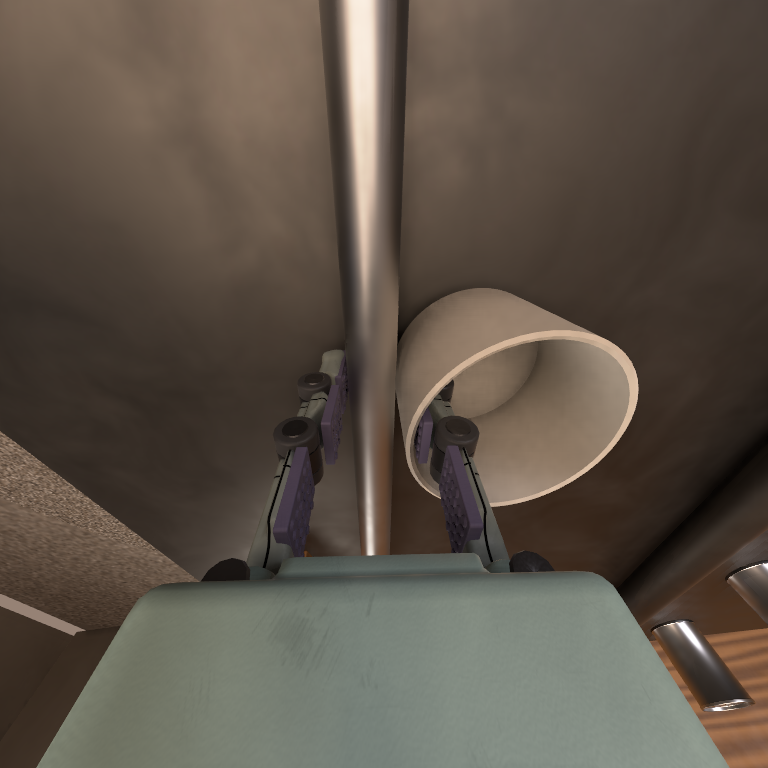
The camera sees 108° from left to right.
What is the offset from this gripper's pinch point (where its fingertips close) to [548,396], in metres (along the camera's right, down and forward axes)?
(0.093, 0.006, 0.011)

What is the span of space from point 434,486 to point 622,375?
84 millimetres

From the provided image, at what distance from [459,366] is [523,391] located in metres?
0.100

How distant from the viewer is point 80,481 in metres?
0.218

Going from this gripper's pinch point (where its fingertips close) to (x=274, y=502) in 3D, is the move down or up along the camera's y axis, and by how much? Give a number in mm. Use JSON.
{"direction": "down", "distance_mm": 30}

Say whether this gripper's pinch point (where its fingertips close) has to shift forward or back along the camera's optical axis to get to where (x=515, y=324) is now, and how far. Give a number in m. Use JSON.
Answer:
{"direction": "back", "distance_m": 0.047}

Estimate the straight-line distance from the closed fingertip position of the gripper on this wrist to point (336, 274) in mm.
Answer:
60

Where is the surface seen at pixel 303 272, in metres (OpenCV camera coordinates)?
(-0.041, -0.056, 0.140)

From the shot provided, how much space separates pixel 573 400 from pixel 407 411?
0.087 m

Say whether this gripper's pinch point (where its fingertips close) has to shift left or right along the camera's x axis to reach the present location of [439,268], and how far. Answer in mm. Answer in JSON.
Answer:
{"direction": "right", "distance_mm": 32}

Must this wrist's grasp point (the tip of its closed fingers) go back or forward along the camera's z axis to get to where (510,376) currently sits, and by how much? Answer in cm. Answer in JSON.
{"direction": "forward", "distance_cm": 2.6}

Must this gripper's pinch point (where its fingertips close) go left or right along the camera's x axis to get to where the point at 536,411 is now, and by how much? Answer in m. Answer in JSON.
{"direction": "right", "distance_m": 0.089}

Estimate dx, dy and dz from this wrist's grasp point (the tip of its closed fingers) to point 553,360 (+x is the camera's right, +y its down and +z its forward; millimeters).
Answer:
(93, -13, 5)

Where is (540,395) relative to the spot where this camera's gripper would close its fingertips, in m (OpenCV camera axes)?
(0.092, 0.005, 0.016)

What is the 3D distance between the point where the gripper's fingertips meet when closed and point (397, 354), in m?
0.021

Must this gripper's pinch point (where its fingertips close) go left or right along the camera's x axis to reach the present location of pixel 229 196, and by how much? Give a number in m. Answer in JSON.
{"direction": "left", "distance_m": 0.064}

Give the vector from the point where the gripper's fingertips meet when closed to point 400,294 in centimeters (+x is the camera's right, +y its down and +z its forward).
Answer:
(1.3, -4.9, 0.7)

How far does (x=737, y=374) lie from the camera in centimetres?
18.2

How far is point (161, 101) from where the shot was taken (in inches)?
4.15

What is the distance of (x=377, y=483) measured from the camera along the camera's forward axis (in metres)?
0.177
